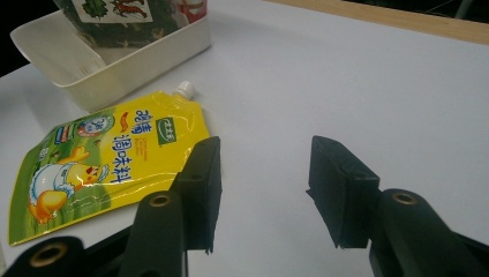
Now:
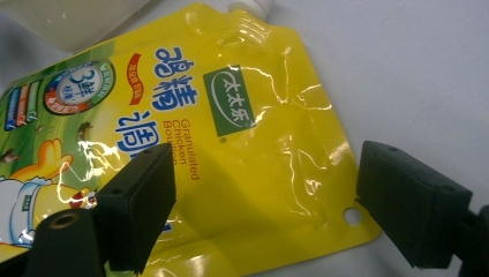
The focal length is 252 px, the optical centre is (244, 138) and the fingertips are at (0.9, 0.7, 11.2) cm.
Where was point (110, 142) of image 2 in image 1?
[108, 146]
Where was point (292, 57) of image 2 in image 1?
[196, 114]
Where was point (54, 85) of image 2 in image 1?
[83, 125]
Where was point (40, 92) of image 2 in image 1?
[75, 128]
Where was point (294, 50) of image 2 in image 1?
[197, 111]
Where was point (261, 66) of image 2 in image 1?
[183, 116]
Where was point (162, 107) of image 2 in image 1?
[135, 133]
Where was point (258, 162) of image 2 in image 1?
[174, 154]
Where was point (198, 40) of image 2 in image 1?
[157, 107]
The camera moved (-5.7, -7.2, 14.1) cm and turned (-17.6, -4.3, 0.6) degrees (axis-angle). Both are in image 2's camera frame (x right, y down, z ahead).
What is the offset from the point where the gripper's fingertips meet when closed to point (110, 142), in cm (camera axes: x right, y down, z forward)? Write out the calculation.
Match in image 1: (108, 146)
Lens distortion: small
Corrected for the turn = (108, 146) rotated by (17.6, 4.3, -0.6) degrees = (127, 69)
Parallax in y = 69 - 142 = -73 px
Pixels from centre = 69 - 138 = -69 px
Depth = (focal length × move down - pixels from centre × move ahead) / parallax = (252 × (-7.2) - (-69) × 14.1) / (-73) = (-1814.4 - (-972.9)) / (-73) = -841.5 / (-73) = 11.5 cm
Right of the camera = (x - centre x) × depth / focal length = (110 - 244) × 11.5 / 252 = -6.1 cm
Down from the camera = (y - centre y) × depth / focal length = (142 - 138) × 11.5 / 252 = 0.2 cm
Offset = (right, down, depth) - fingertips = (-6.1, 0.2, 11.5) - (0.9, 0.7, 11.2) = (-7.0, -0.5, 0.3) cm
If I closed now, would that point be between the fingertips? no
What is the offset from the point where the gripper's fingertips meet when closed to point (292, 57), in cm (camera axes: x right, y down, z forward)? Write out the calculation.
Match in image 1: (196, 114)
Lens distortion: small
Corrected for the turn = (196, 114) rotated by (17.6, 4.3, -0.6) degrees = (212, 32)
Parallax in x = 212 - 292 = -80 px
Pixels from centre = 212 - 244 = -32 px
Depth = (focal length × move right - pixels from centre × move ahead) / parallax = (252 × (-5.7) - (-32) × 14.1) / (-80) = (-1436.4 - (-451.2)) / (-80) = -985.2 / (-80) = 12.3 cm
Right of the camera = (x - centre x) × depth / focal length = (292 - 244) × 12.3 / 252 = 2.3 cm
Down from the camera = (y - centre y) × depth / focal length = (57 - 138) × 12.3 / 252 = -4.0 cm
Offset = (right, down, depth) - fingertips = (2.3, -4.0, 12.3) - (0.9, 0.7, 11.2) = (1.4, -4.7, 1.1) cm
If I closed now, would that point be between the fingertips? no
